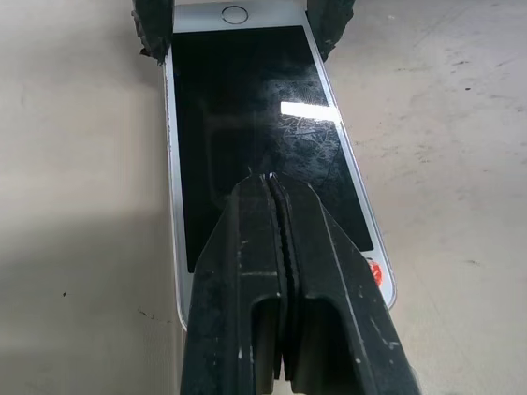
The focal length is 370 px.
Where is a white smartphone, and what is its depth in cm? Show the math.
Position in the image: (253, 107)
Endpoints: (169, 167), (351, 149)
Size in the image = √((351 − 169)² + (167 − 149)²) = 183 px
True size ≈ 5.5 cm
Distance from the camera = focal length × true size ÷ size in the image = 370 × 5.5 ÷ 183 = 11.1 cm
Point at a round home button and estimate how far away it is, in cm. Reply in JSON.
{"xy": [234, 15], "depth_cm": 13.6}
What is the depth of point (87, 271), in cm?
10.4
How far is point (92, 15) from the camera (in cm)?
15.2
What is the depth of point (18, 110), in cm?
13.0
